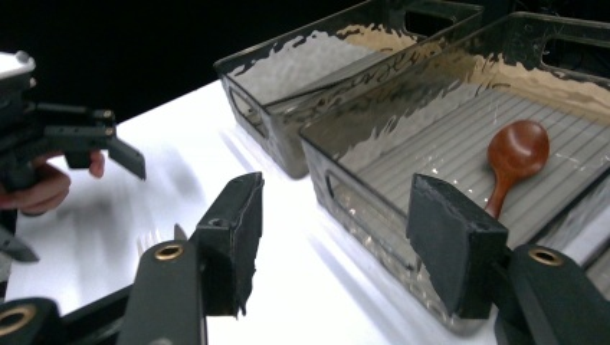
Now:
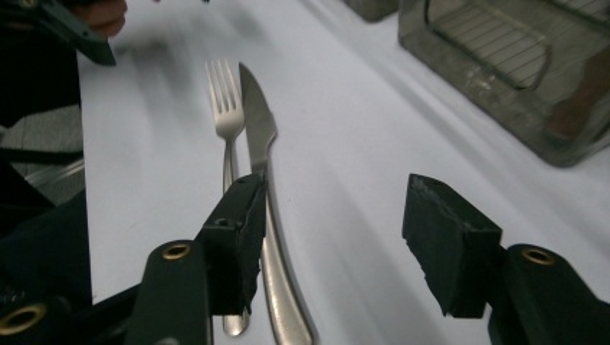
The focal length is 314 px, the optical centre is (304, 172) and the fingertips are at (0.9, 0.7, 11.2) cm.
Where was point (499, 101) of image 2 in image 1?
[400, 271]
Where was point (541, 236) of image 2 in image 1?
out of view
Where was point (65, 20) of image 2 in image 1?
out of view
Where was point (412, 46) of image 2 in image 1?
[327, 206]
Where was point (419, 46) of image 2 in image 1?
[332, 208]
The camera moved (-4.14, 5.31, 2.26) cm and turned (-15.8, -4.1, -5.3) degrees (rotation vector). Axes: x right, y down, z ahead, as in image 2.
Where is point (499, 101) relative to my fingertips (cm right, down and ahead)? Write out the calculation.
Same point in image 1: (400, 271)
Lens distortion: small
Without the rotation = (400, 271) rotated by (15.8, 4.1, 5.3) degrees = (414, 192)
Shift in y = 192 - 101 = 91 px
Pixels from centre = 192 - 172 = 20 px
Depth = (focal length × move down - pixels from centre × move ahead) / shift = (314 × 5.31 - 20 × 2.26) / 91 = (1667.34 - 45.2) / 91 = 1622.14 / 91 = 17.8 cm
Right of the camera ≈ 11.2 cm
Down from the camera ≈ -4.1 cm
From the fingertips = (right, down, depth) - fingertips = (11.2, -4.1, 17.8) - (0.9, 0.7, 11.2) = (10.3, -4.8, 6.6) cm
Between the fingers? no
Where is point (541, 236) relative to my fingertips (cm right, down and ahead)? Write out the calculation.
Same point in image 1: out of view, so can't triangulate
Estimated depth ≈ 14.9 cm
Right of the camera ≈ 11.4 cm
Down from the camera ≈ 3.1 cm
From the fingertips = (right, down, depth) - fingertips = (11.4, 3.1, 14.9) - (0.9, 0.7, 11.2) = (10.5, 2.4, 3.7) cm
Between the fingers? no
